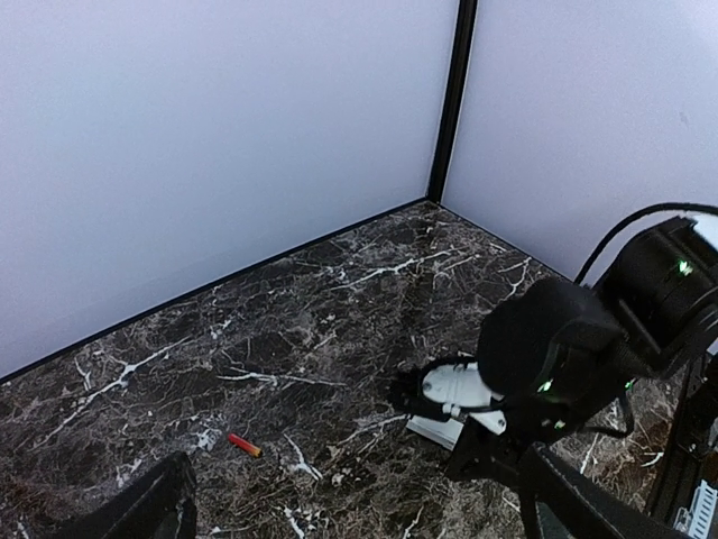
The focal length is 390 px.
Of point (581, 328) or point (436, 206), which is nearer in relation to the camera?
point (581, 328)

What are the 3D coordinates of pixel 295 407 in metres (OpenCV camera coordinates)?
(-0.067, 0.168, 0.454)

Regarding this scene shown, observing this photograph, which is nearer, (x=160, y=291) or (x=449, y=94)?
(x=160, y=291)

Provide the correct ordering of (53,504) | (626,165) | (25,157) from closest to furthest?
(53,504), (25,157), (626,165)

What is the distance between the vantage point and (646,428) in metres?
0.426

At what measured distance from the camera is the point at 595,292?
0.227 meters

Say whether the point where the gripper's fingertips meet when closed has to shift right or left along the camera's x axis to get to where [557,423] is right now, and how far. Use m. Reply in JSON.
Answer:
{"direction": "right", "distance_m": 0.142}

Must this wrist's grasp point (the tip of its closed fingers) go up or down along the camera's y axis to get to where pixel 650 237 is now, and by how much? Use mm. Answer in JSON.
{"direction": "up", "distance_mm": 77}

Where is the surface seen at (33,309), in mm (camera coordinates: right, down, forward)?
(-461, 56, 428)

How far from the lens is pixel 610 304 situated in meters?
0.212

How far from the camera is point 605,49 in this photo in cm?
53.8

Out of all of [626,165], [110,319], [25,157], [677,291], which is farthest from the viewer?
[626,165]

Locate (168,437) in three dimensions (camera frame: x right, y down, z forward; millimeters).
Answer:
(-215, 198, 396)

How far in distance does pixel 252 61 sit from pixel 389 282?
42.4 centimetres

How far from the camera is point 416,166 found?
2.958 feet

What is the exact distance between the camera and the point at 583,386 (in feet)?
0.643

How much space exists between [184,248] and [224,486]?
1.216ft

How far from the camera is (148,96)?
42.2 cm

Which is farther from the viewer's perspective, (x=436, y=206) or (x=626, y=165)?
(x=436, y=206)

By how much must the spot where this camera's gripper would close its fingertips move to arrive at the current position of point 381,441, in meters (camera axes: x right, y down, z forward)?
(0.036, 0.147, 0.331)

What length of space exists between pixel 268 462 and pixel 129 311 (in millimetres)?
345

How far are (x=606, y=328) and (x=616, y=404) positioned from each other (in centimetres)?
42.1

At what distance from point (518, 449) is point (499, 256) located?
0.565 metres

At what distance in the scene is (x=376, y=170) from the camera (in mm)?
805

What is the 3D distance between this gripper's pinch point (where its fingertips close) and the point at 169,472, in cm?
4.9

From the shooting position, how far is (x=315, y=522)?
339 millimetres

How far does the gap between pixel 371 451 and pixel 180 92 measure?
1.701 ft
